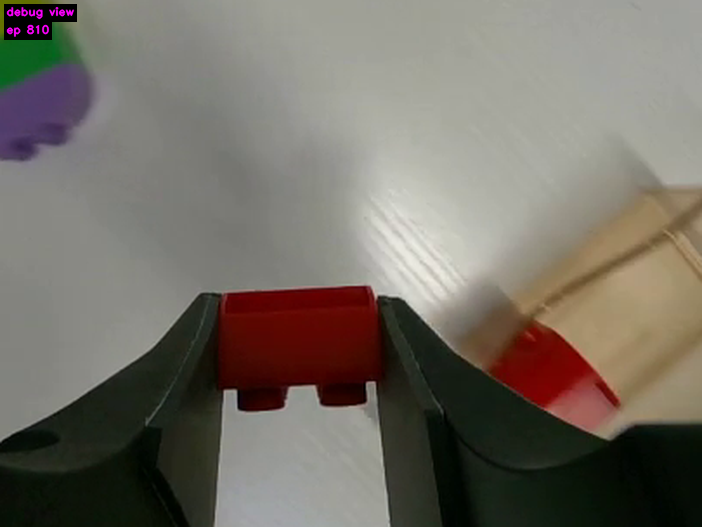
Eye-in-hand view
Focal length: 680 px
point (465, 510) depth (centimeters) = 6.8
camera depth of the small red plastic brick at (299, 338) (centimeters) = 13.0
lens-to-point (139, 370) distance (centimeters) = 9.9
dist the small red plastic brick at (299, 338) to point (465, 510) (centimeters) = 6.5
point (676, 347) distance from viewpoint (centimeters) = 31.6
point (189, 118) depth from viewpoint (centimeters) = 29.3
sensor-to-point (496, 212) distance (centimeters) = 30.5
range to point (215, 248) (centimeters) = 30.1
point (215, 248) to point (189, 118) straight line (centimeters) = 5.9
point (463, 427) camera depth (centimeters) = 7.9
